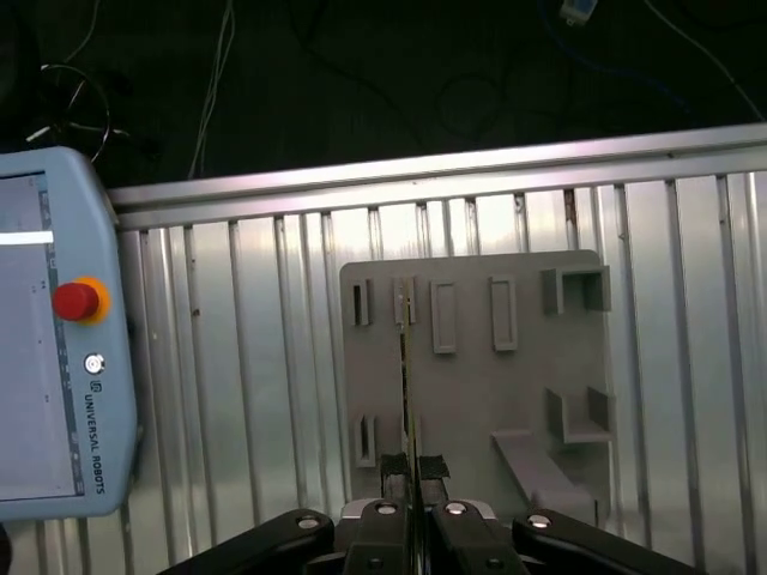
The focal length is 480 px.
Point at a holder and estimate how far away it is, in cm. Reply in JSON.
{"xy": [479, 383], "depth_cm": 37.9}
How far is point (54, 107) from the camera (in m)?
1.191
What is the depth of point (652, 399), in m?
0.378
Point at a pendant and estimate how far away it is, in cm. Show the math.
Pixel: (49, 359)
Edges: (68, 149), (68, 516)
Span in the image = 516 - 149 = 367 px
Real span ~ 29.1 cm
Distance from the camera = focal length * real span / span in the image = 480 * 29.1 / 367 = 38.1 cm
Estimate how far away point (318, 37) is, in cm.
123.6
